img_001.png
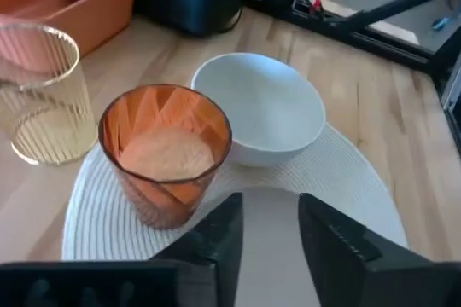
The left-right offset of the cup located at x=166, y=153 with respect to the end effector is 8 centimeters to the left.
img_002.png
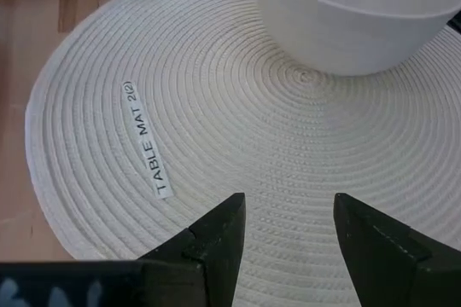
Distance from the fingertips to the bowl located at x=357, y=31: 10 centimeters.
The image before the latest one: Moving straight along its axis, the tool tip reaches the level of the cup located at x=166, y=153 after 12 centimeters.
